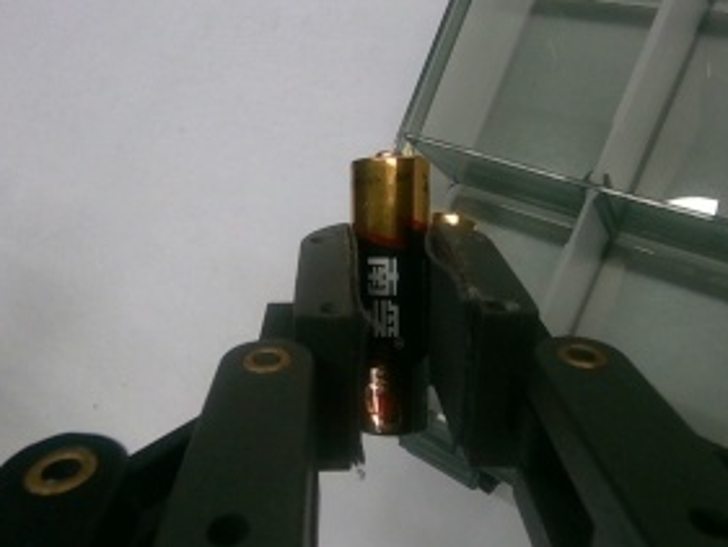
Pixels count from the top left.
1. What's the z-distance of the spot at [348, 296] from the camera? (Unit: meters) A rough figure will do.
0.08 m
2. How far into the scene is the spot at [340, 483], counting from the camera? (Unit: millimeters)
181 mm
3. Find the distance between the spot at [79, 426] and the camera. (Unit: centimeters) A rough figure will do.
24 cm
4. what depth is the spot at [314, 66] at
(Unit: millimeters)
212 mm
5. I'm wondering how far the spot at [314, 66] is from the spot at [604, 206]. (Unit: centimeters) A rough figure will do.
13 cm
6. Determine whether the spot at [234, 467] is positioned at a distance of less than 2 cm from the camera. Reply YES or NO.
NO
